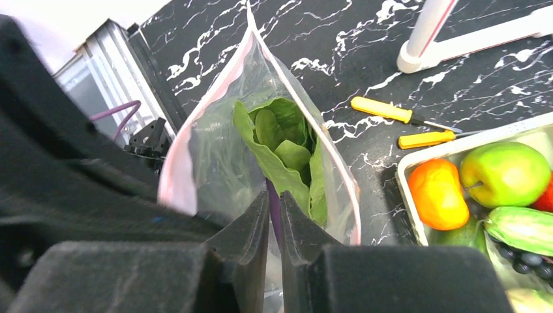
I need the length of the orange fruit at [434, 185]. [cm]
=> 7.9 centimeters.
